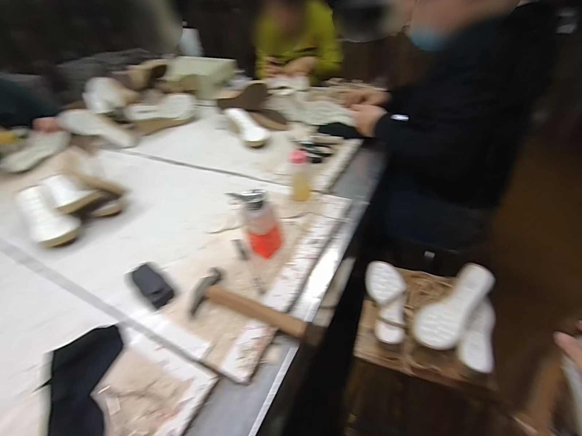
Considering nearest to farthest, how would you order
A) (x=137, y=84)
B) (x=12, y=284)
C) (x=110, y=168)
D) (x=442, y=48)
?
(x=12, y=284) → (x=442, y=48) → (x=110, y=168) → (x=137, y=84)

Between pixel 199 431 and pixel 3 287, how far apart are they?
531 mm

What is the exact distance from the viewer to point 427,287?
0.680m

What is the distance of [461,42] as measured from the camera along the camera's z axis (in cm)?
65.1

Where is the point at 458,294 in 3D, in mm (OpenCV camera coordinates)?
(360, 165, 617)

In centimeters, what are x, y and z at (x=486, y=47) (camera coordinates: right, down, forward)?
(41.0, -35.7, 60.3)

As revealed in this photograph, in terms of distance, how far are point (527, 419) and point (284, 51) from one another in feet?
5.170

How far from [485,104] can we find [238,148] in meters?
0.685

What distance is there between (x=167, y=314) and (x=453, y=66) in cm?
80.5

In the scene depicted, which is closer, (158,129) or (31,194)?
(31,194)

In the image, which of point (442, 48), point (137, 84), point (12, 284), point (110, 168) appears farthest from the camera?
point (137, 84)

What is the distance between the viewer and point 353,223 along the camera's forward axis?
629mm

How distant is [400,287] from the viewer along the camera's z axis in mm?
685

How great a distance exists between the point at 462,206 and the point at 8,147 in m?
1.669

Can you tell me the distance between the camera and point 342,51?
4.446 ft

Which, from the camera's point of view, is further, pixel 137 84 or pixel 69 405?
pixel 137 84

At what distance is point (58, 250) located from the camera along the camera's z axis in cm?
64.5

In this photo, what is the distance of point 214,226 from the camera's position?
2.085 ft

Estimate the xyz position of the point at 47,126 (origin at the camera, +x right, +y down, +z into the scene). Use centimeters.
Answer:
(-88.1, -33.1, 103.8)

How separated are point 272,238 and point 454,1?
689mm

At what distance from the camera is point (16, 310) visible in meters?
0.533

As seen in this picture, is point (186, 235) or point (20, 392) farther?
point (186, 235)

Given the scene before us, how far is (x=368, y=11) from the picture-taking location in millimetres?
1203
